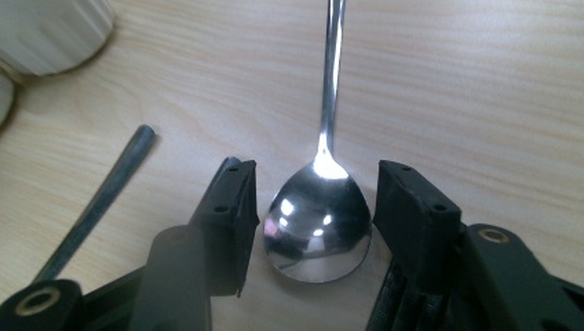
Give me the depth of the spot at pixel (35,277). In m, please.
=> Approximately 0.116 m.
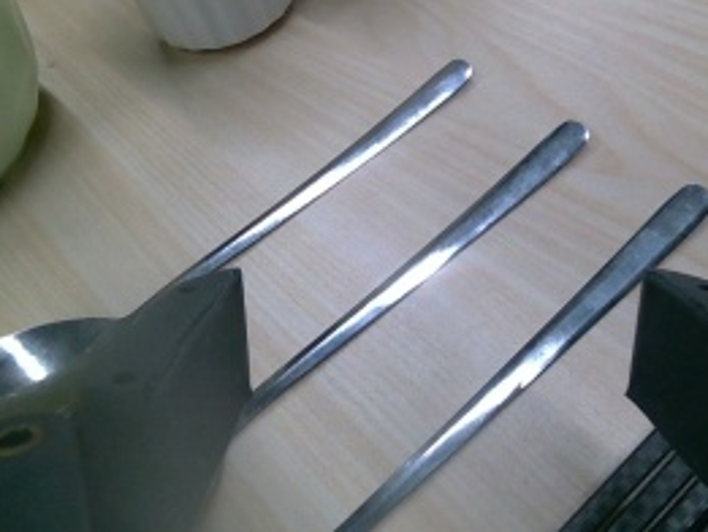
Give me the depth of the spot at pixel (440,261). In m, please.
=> Approximately 0.162 m.
